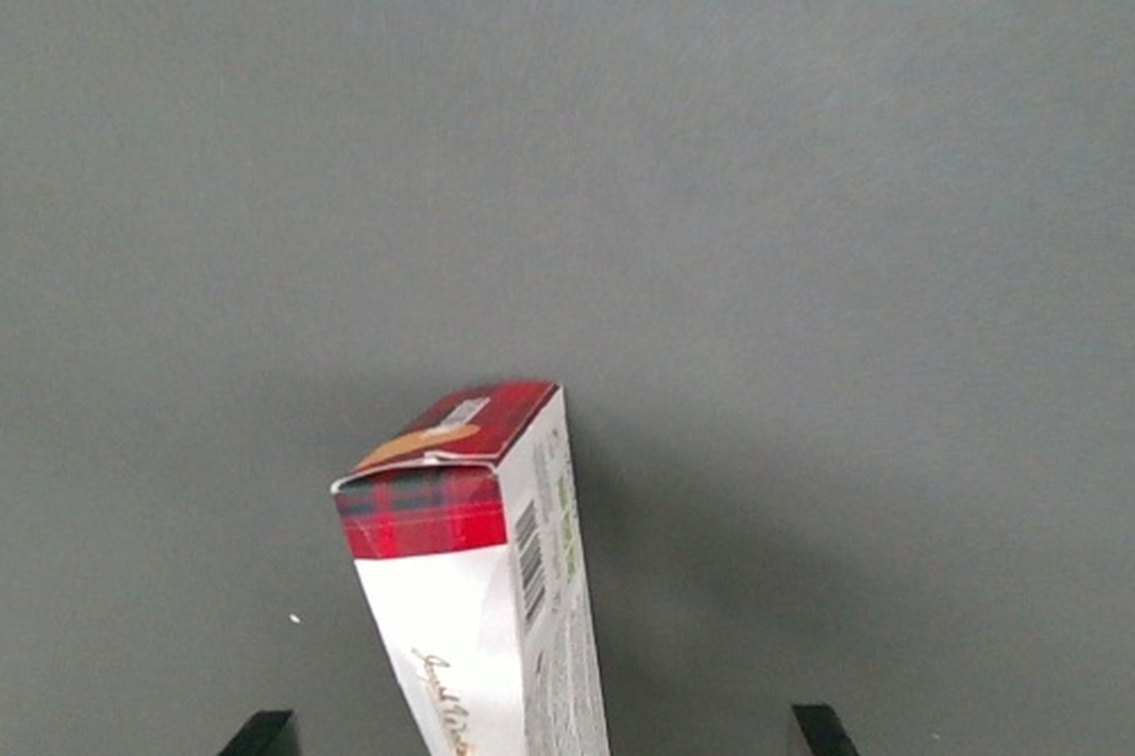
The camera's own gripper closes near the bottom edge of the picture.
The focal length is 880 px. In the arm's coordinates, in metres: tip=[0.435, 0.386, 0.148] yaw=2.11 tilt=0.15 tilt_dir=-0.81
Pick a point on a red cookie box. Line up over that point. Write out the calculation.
Red cookie box: at (495, 654)
Going straight down, the gripper lands at: (627, 503)
Offset right in the picture ~ -0.021 m
Offset up in the picture ~ -0.012 m
Picture right, in the arm's axes = (cos(yaw), sin(yaw)) = (cos(2.11), sin(2.11)) = (-0.513, 0.858)
Picture up, in the arm's axes = (-sin(yaw), cos(yaw)) = (-0.858, -0.513)
Move = offset right * picture right + offset up * picture up = -0.021 * (-0.513, 0.858) + (-0.012) * (-0.858, -0.513) = (0.021, -0.012) m
Goal = tip + move = (0.435, 0.386) + (0.021, -0.012) = (0.456, 0.374) m
Distance to move = sqrt(0.021**2 + (-0.012)**2) = 0.024 m
Already lined up (within 0.02 m)? 0.024 >= 0.02, so no
